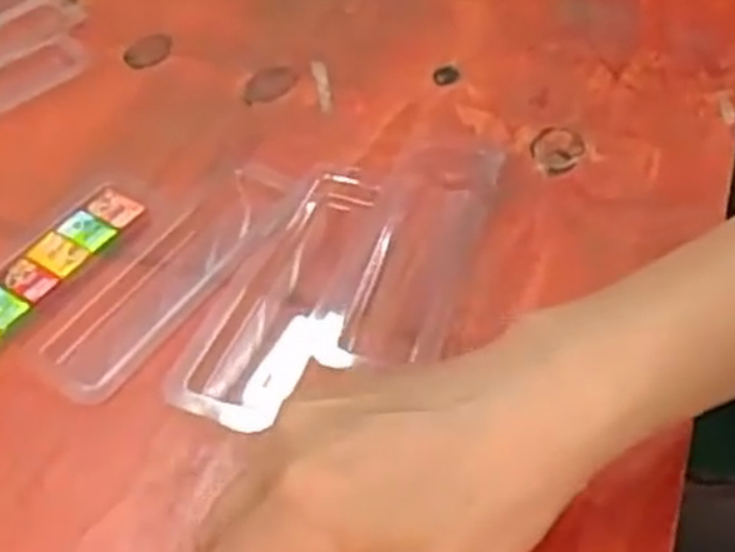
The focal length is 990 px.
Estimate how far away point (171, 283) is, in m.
0.412
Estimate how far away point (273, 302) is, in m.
0.402
